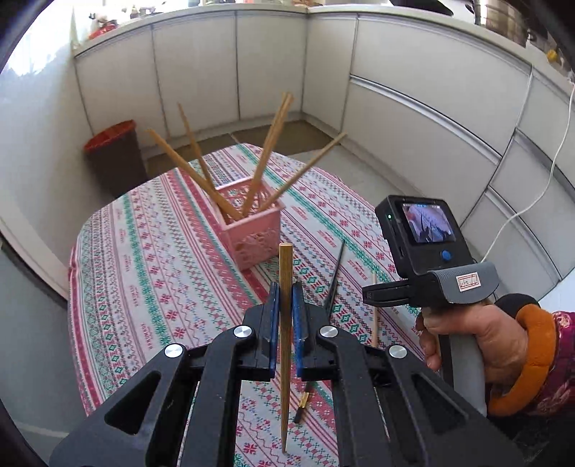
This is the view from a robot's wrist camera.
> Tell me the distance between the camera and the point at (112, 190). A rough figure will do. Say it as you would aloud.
Seventy-seven centimetres.
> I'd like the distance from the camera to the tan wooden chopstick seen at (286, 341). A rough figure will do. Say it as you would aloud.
Twelve centimetres.
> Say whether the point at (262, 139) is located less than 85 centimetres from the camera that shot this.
No.
